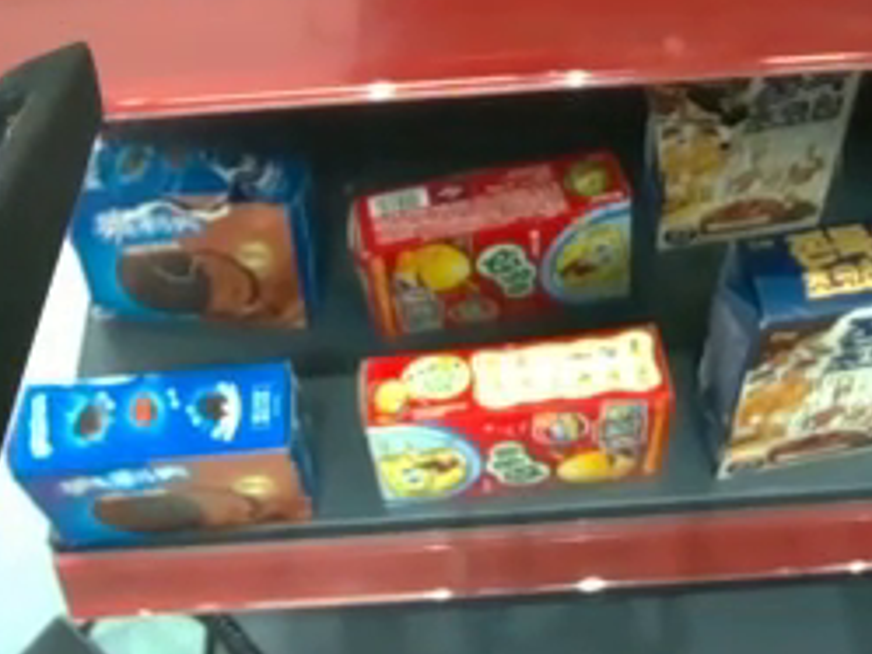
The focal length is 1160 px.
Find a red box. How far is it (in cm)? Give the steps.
Pixel: (488, 246)
Edge pixels: (362, 268), (627, 220)
Apparent span = sqrt((627 - 362)**2 + (268 - 220)**2) = 269 px
Physical span ~ 13.9 cm
Depth = focal length * physical span / apparent span = 1160 * 13.9 / 269 = 59.9 cm
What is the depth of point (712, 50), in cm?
29.4
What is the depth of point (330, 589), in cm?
60.6
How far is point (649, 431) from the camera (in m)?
0.583
